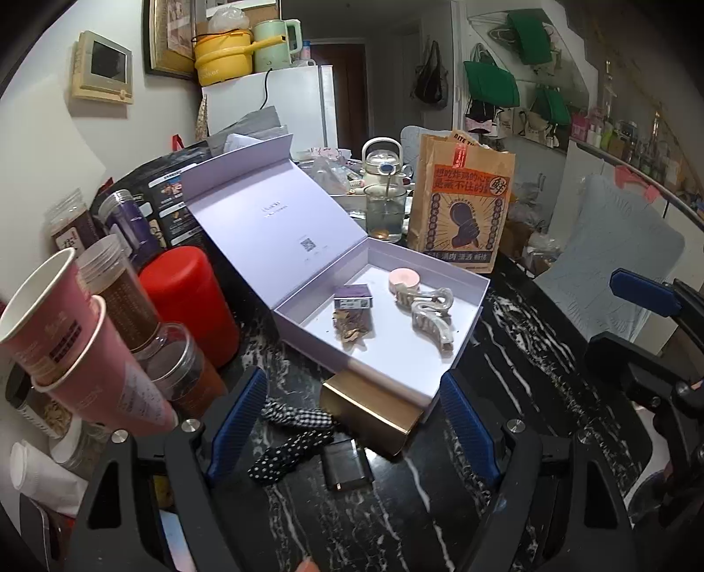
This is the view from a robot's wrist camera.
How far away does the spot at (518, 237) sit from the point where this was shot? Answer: around 62.7 in
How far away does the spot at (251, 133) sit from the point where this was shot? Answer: around 20.6 in
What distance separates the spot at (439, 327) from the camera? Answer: around 13.0 in
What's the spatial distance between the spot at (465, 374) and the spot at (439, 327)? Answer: around 2.8 in
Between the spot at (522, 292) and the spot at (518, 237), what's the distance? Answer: around 59.3 in
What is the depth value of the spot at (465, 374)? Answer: around 12.5 in
